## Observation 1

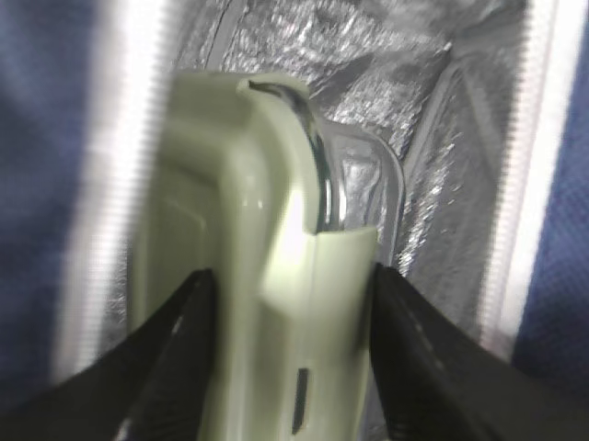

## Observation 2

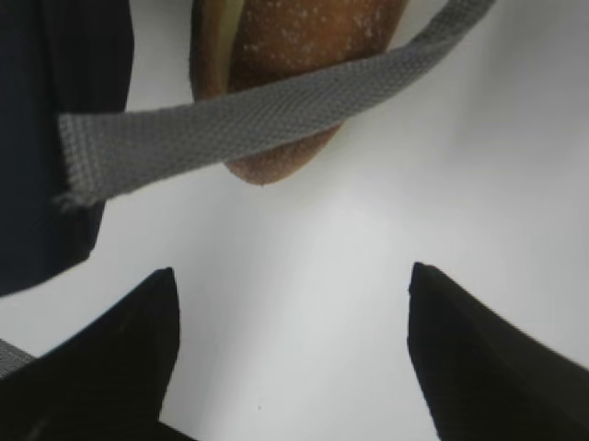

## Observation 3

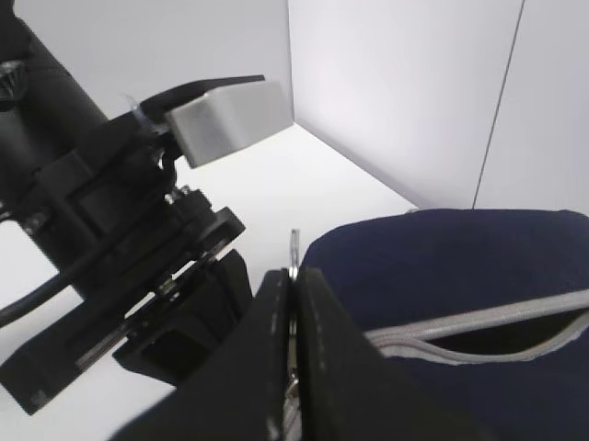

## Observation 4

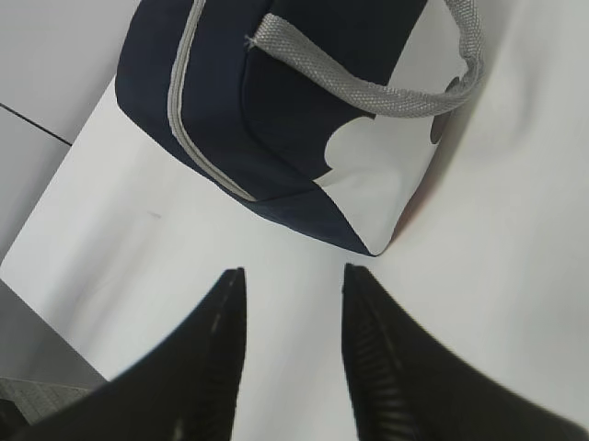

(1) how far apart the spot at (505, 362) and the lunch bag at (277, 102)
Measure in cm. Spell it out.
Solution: Twenty-two centimetres.
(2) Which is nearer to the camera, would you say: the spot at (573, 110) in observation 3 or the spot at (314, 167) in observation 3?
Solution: The spot at (573, 110) in observation 3.
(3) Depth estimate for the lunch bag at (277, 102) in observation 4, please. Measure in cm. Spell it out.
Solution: Twenty-four centimetres.
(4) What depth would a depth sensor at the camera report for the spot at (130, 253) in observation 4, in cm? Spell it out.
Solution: Fifty-six centimetres.
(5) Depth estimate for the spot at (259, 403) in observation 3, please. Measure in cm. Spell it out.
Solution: Six centimetres.
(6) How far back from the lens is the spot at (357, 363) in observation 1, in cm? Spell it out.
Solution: Eleven centimetres.
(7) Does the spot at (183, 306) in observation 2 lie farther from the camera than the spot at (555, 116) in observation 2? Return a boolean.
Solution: True
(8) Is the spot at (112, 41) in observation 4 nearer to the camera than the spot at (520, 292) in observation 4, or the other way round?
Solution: The spot at (520, 292) in observation 4.
